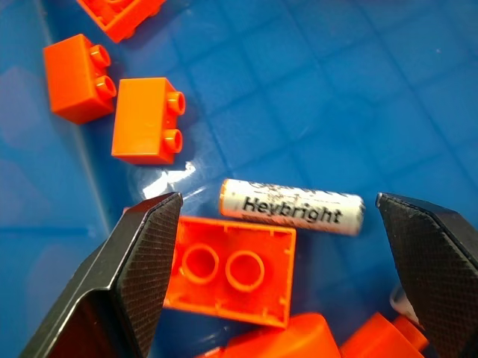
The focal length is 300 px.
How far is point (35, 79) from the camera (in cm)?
12.8
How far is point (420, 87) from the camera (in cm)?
12.2
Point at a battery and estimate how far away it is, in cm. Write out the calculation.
Position in the image: (290, 206)
Edges: (219, 196), (363, 216)
Size in pixels = sqrt((363 - 219)^2 + (216 - 196)^2) = 145 px
Physical size: about 5.2 cm
Distance from the camera = focal length * physical size / size in pixels = 300 * 5.2 / 145 = 10.8 cm
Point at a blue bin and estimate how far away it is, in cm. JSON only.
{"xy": [419, 96], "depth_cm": 12.1}
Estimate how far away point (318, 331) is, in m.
0.088
